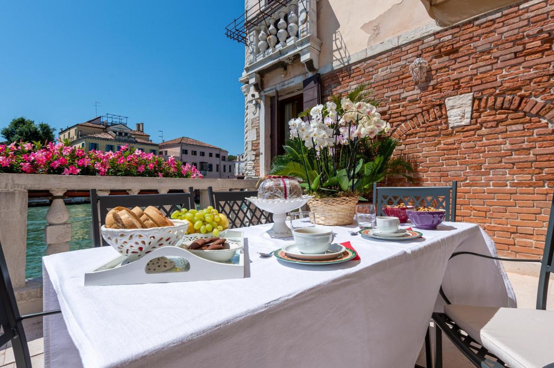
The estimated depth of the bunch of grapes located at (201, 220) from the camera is ninety-six centimetres.
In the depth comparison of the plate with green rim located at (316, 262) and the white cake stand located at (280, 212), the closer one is the plate with green rim.
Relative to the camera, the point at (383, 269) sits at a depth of eighty-three centimetres.
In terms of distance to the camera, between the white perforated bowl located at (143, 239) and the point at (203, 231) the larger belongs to the point at (203, 231).
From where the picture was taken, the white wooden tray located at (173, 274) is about seventy centimetres away.
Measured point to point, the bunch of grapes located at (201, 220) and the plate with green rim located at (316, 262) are thirty-nine centimetres apart.
